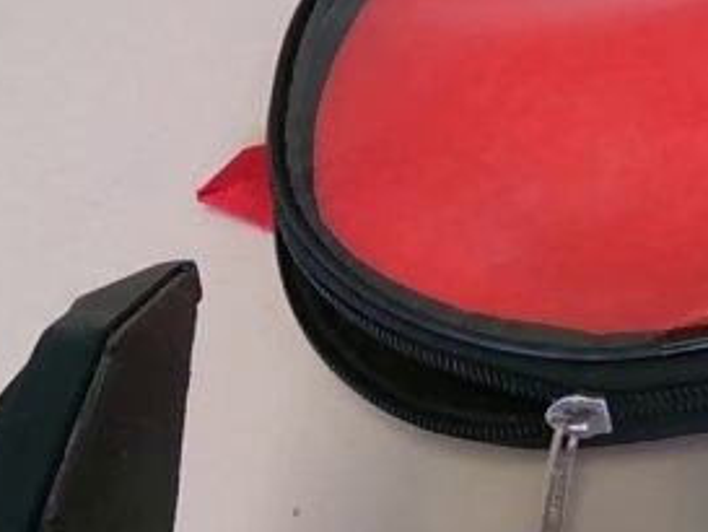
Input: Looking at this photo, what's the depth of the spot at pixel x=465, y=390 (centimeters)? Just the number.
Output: 21.1
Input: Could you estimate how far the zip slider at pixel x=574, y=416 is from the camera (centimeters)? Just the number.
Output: 19.5
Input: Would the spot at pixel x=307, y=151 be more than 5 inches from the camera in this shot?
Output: Yes
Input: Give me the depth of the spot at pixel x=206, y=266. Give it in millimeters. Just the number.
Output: 266
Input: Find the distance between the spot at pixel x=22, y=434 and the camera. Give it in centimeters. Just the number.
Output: 9.1
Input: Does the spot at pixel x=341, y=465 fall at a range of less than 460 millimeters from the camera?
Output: Yes
